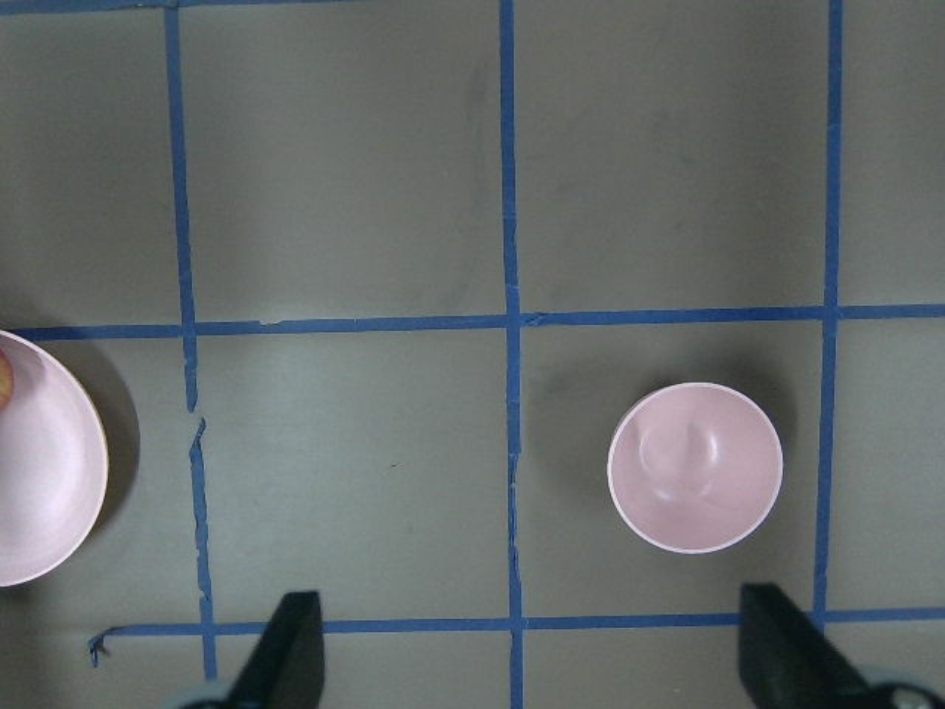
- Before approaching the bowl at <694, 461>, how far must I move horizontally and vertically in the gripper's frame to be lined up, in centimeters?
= right by 15.2, down by 6.0
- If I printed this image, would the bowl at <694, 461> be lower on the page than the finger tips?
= no
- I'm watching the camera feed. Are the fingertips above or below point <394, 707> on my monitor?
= above
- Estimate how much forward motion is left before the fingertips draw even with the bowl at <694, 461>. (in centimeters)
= 36.2
